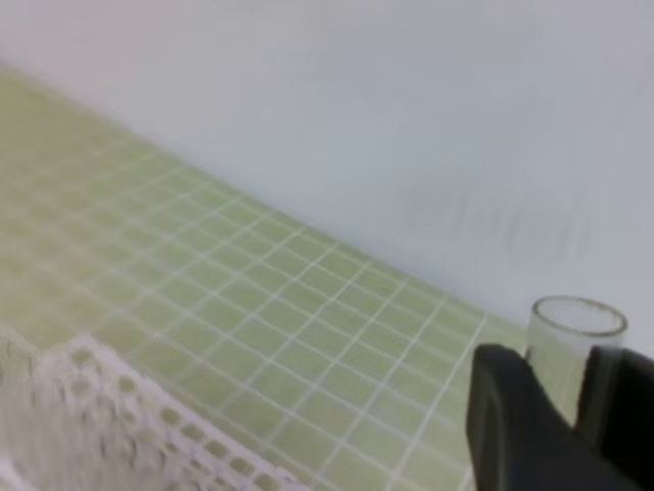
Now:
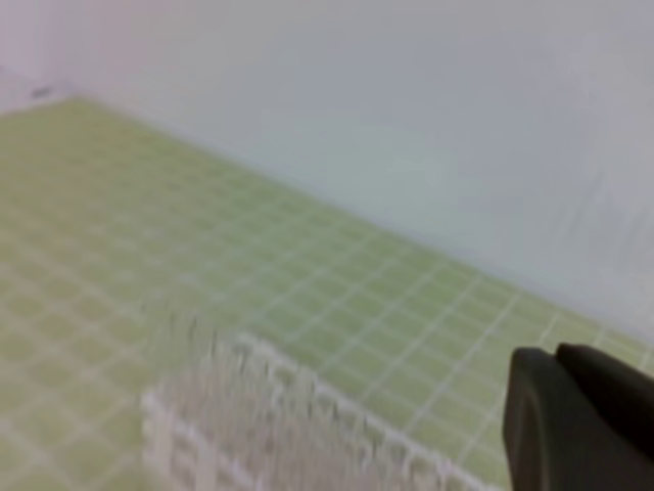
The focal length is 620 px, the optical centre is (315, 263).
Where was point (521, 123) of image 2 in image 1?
[406, 108]
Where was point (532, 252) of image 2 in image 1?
[420, 239]
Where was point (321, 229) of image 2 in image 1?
[208, 212]
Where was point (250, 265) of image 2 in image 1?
[123, 251]
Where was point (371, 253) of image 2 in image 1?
[259, 238]
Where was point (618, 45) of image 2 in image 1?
[498, 31]
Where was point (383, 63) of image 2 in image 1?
[270, 39]
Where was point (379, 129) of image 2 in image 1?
[268, 108]
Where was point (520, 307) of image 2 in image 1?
[405, 295]
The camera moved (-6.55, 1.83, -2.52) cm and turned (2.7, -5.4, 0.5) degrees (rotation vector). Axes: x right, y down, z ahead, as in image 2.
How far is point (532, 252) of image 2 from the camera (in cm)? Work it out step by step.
Same point in image 1: (420, 239)
Lens distortion: small
Corrected for the turn = (420, 239) rotated by (-2.7, 5.4, -0.5) degrees = (481, 267)
Shift in x = 481 - 532 = -51 px
Pixels from centre = 481 - 315 = 166 px
Depth = (focal length * move right - pixels from centre * move ahead) / shift = (620 * (-6.55) - 166 * (-2.52)) / (-51) = (-4061 - (-418.32)) / (-51) = -3642.68 / (-51) = 71.4 cm
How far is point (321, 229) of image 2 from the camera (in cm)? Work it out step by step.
Same point in image 1: (208, 212)
Lens distortion: small
Corrected for the turn = (208, 212) rotated by (-2.7, 5.4, -0.5) degrees = (267, 242)
Shift in x = 267 - 321 = -54 px
Pixels from centre = 267 - 315 = -48 px
Depth = (focal length * move right - pixels from centre * move ahead) / shift = (620 * (-6.55) - (-48) * (-2.52)) / (-54) = (-4061 - 120.96) / (-54) = -4181.96 / (-54) = 77.4 cm
